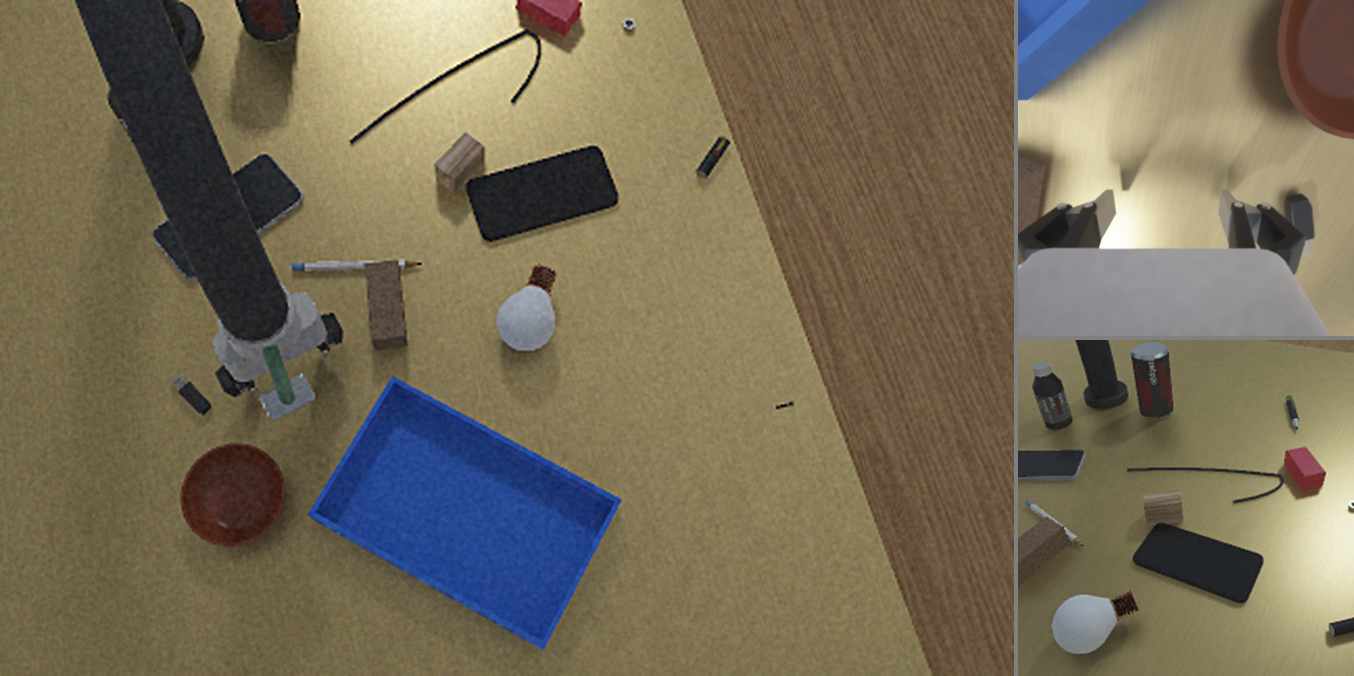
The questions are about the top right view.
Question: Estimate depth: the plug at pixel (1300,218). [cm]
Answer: It's about 14.0cm away.

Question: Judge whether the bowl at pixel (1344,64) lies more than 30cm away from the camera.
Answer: no

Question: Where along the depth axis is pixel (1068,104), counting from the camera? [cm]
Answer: It's roughly 12.0cm from the lens.

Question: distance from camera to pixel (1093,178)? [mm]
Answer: I'd estimate 138mm.

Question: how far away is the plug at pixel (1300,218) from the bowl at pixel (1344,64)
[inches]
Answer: approx 3.9in

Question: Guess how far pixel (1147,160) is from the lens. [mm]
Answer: Pixel (1147,160) sits about 135mm away.

